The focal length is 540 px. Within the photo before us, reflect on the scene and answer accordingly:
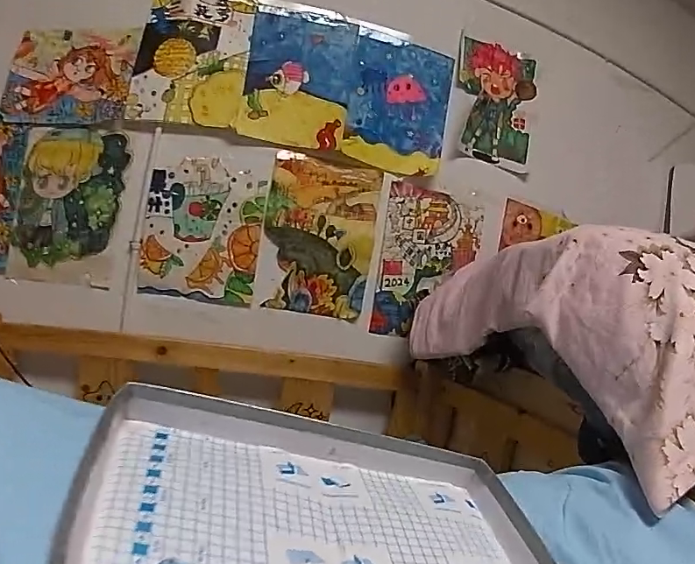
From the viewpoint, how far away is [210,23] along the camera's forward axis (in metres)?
1.156

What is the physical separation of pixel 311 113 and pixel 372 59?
8.59 inches

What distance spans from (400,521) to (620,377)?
0.377 m

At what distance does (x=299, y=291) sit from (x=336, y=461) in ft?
2.564

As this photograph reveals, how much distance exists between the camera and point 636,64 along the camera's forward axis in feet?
4.938

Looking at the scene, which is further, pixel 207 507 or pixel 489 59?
pixel 489 59

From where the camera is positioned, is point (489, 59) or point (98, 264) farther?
point (489, 59)

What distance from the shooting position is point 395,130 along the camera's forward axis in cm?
128.3

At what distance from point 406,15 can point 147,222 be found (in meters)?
0.828

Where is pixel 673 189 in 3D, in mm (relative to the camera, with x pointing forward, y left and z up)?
(1512, -1040, 364)

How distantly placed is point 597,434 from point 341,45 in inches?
40.67

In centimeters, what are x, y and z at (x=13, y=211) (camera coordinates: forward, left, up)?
(104.6, 73.4, 20.3)

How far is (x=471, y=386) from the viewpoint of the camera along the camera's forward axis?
1.099 metres

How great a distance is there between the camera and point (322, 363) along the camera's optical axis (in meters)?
1.207

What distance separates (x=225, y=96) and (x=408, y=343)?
0.730 meters

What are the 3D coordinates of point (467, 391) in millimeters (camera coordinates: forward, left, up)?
(1099, -254, -224)

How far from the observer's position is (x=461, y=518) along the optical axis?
1.438ft

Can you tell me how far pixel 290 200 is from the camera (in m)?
1.220

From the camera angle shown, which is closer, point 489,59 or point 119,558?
point 119,558

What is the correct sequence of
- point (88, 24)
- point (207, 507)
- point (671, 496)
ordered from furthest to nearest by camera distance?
point (88, 24)
point (671, 496)
point (207, 507)

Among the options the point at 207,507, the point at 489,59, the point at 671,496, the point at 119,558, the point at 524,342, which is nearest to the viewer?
the point at 119,558

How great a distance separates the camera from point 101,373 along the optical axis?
1.066 meters

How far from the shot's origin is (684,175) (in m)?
1.469
